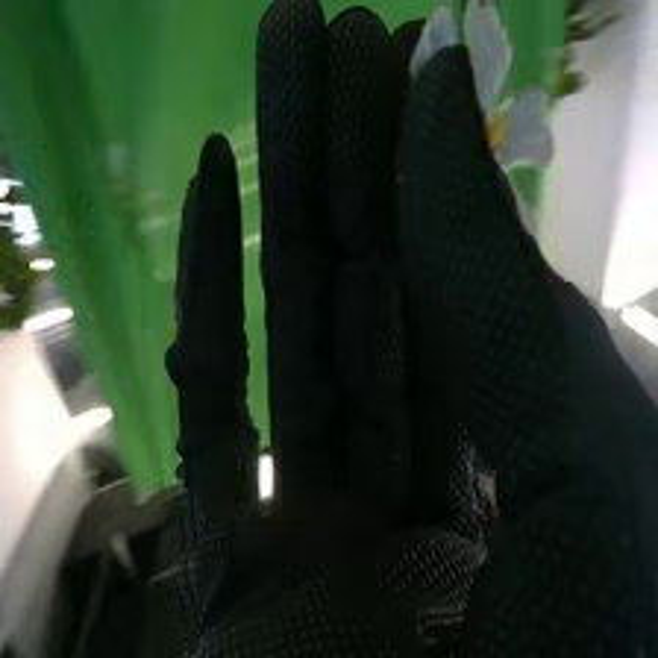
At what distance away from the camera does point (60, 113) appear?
980 millimetres

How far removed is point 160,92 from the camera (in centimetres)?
104.6

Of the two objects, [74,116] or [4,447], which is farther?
[4,447]

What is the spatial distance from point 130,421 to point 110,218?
45.0cm

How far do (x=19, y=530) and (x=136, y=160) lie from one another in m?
2.527

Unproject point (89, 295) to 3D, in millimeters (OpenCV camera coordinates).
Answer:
(-817, -60, 1108)

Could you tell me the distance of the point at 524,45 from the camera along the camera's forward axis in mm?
1154

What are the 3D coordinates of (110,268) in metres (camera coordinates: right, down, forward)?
(-0.750, -0.110, 1.112)

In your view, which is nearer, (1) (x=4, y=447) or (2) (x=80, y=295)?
(2) (x=80, y=295)

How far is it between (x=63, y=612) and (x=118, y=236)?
2.640 m

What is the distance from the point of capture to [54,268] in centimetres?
105.3

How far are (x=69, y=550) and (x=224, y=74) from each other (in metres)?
3.038

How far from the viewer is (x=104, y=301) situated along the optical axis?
1128 millimetres

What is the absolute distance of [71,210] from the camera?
1.038 m

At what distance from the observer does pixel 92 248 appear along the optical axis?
1080 mm

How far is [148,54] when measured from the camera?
3.318 feet

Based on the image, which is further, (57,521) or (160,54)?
(57,521)

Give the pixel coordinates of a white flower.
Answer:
[527, 130]
